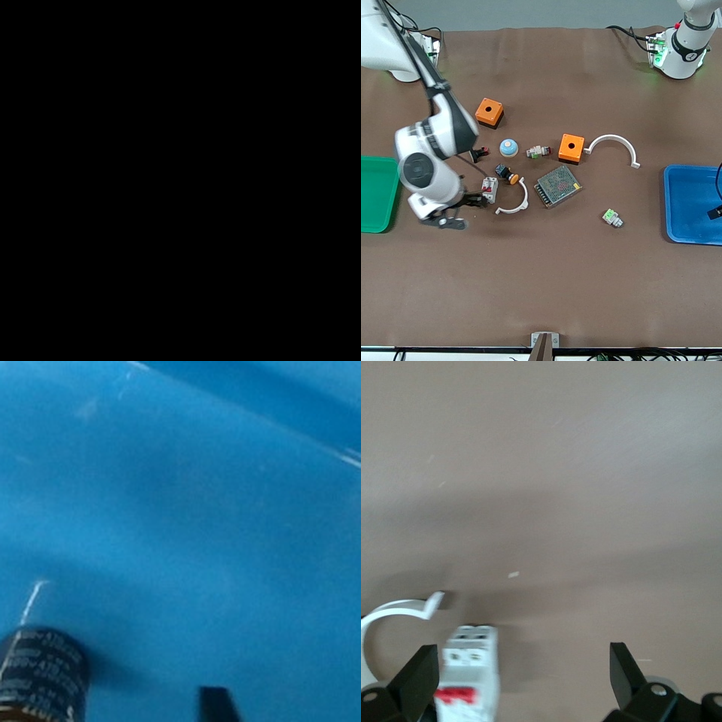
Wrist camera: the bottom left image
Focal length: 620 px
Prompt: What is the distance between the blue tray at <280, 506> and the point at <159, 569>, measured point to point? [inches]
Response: About 1.4 in.

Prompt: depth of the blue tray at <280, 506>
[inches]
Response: About 6.8 in.

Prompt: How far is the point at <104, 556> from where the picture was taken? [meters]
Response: About 0.171 m.

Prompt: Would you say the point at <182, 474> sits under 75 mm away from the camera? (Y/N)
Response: N.

